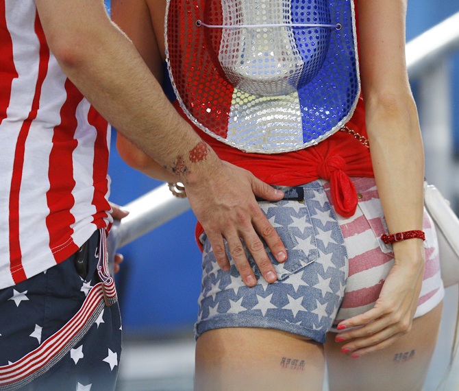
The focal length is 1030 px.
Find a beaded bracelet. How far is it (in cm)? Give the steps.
Position in the image: (403, 236)
Edge pixels: (381, 239), (424, 233)
Span in pixels = √((424 − 381)² + (239 − 233)²) = 43 px
True span ≈ 6.9 cm
Distance = focal length × true span ÷ span in pixels = 1030 × 6.9 ÷ 43 = 165.3 cm
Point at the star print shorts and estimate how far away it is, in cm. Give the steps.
Position in the image: (314, 268)
Edge pixels: (199, 305), (433, 229)
Span in pixels = √((433 − 199)² + (305 − 229)²) = 246 px
True span ≈ 38.6 cm
Distance = focal length × true span ÷ span in pixels = 1030 × 38.6 ÷ 246 = 161.6 cm
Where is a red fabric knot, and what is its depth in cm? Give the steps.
Position in the image: (339, 184)
Edge pixels: (328, 156), (351, 215)
Span in pixels = √((351 − 328)² + (215 − 156)²) = 63 px
True span ≈ 10.0 cm
Distance = focal length × true span ÷ span in pixels = 1030 × 10.0 ÷ 63 = 163.5 cm
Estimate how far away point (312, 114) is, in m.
1.685
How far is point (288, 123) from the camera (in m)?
1.674
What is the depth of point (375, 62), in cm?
167.3
